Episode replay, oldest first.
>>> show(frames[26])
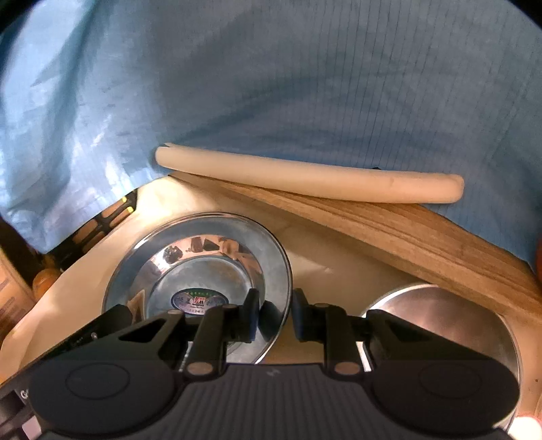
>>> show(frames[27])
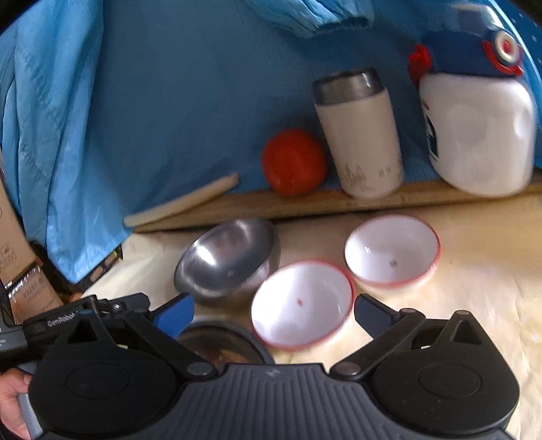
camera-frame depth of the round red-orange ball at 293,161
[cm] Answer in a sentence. Its depth is about 23.5 cm.
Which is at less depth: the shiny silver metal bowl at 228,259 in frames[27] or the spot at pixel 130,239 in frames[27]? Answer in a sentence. It looks like the shiny silver metal bowl at 228,259 in frames[27] is nearer.
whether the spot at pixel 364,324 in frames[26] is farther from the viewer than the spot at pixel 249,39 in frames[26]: No
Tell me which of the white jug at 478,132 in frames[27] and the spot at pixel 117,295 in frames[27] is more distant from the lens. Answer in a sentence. The farther one is the spot at pixel 117,295 in frames[27].
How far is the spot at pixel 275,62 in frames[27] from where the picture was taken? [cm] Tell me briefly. 19.7 cm or so.
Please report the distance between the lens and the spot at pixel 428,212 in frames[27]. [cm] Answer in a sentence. I'd estimate 21.5 cm.
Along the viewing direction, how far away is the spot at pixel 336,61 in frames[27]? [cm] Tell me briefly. Approximately 18.2 cm.
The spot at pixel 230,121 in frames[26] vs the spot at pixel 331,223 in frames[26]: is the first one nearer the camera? No
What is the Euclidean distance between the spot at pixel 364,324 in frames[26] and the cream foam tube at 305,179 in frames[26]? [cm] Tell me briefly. Close to 9.0 cm.
